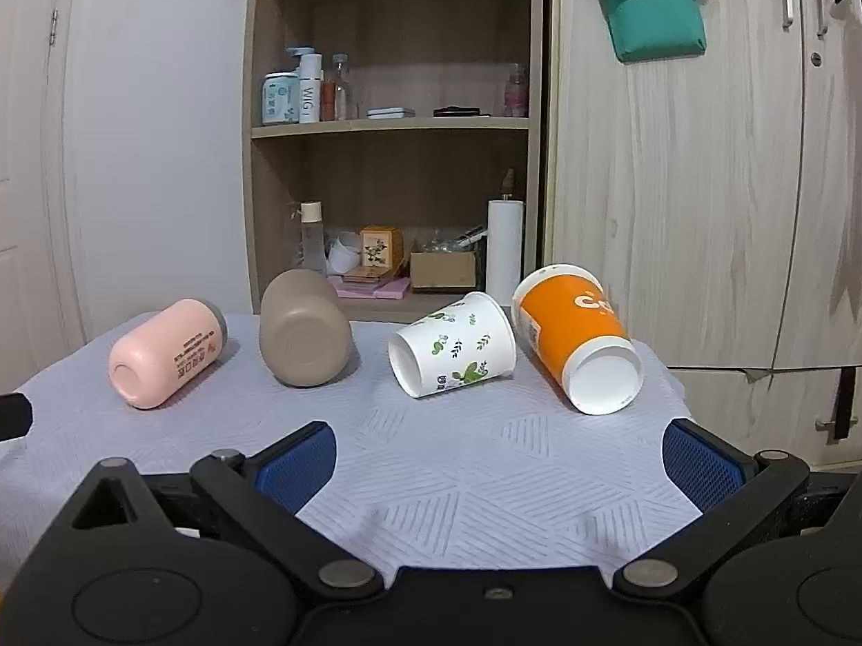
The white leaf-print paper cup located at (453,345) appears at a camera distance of 36.6 cm.
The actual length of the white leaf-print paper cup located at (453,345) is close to 9.7 cm.
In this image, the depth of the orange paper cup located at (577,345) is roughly 35.6 cm.
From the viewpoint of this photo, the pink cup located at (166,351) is 32.2 cm away.
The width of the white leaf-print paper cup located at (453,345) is 6.0 cm.
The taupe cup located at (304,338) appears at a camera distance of 36.3 cm.
